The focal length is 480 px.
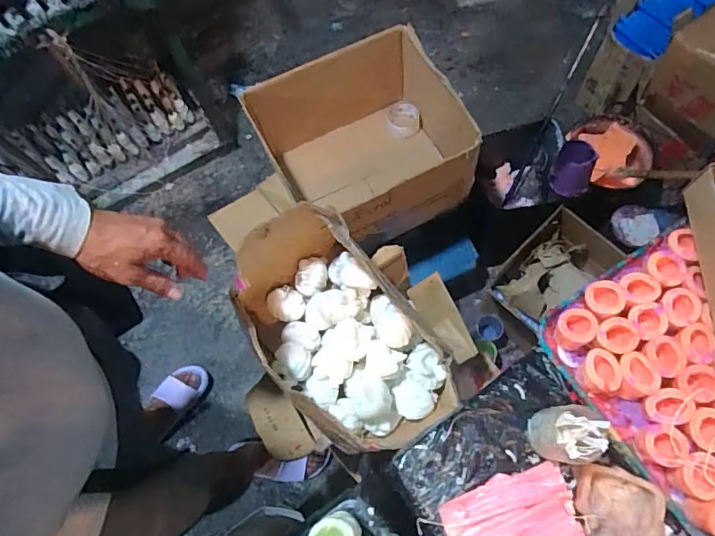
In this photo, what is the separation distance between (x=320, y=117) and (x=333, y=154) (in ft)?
0.301

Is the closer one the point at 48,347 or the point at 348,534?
the point at 48,347

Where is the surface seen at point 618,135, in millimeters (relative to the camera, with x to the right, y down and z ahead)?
(756, -382, 1337)

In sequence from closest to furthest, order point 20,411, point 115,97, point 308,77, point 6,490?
1. point 6,490
2. point 20,411
3. point 308,77
4. point 115,97

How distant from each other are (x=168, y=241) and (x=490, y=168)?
1025 mm

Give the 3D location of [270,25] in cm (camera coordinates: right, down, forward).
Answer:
(-30.3, -86.6, 178.4)

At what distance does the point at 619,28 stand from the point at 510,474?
133.0 centimetres

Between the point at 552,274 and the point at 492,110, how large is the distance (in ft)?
2.191

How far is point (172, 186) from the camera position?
1603mm

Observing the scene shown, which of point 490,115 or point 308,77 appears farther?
point 490,115

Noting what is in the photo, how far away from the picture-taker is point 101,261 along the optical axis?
52.1cm

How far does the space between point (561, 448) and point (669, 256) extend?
31.8cm

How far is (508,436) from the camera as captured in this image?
0.609m

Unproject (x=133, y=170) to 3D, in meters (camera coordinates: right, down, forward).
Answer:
(-0.702, -0.305, 1.599)

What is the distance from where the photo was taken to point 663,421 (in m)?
0.548

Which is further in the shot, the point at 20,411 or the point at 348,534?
the point at 348,534

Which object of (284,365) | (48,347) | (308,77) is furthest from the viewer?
(308,77)

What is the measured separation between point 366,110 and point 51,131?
1.012 m

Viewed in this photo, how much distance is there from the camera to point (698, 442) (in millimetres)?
547

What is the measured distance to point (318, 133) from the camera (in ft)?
4.098

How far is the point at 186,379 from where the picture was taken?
1.332m

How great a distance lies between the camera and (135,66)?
5.120 feet

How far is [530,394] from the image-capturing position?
626 millimetres
